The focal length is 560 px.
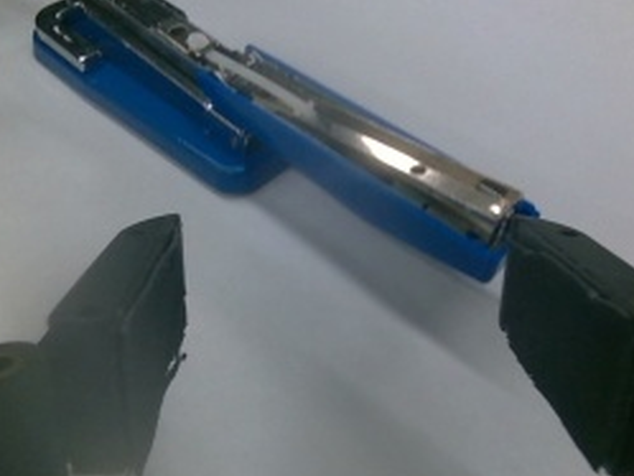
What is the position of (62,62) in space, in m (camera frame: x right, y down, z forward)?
(-0.103, -0.071, 0.217)

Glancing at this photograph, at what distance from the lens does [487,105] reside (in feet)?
0.764

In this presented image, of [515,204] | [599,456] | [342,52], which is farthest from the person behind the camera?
[342,52]

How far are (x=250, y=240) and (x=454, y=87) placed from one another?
12.0cm

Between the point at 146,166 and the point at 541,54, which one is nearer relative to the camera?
the point at 146,166

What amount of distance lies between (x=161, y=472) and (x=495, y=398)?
0.088 metres

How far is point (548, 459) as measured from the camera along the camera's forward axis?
143mm

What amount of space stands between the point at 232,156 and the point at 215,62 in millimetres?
34

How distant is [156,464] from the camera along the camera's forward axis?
0.440 ft

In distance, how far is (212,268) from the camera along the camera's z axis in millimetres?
171

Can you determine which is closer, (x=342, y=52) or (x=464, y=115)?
(x=464, y=115)

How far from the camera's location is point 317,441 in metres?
0.141

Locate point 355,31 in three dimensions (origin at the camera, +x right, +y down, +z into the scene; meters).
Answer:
(0.018, -0.099, 0.262)

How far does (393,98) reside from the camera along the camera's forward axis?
0.231 metres

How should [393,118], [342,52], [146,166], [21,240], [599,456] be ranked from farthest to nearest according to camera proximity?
[342,52] > [393,118] > [146,166] > [21,240] > [599,456]

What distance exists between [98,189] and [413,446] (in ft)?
0.426

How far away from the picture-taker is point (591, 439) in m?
0.078

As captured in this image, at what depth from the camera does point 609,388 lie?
0.243ft

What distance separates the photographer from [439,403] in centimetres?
15.0

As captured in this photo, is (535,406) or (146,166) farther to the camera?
(146,166)

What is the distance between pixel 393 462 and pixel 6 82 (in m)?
0.207

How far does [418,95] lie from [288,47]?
0.211 ft

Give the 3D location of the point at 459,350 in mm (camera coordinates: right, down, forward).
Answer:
(40, 32, 160)
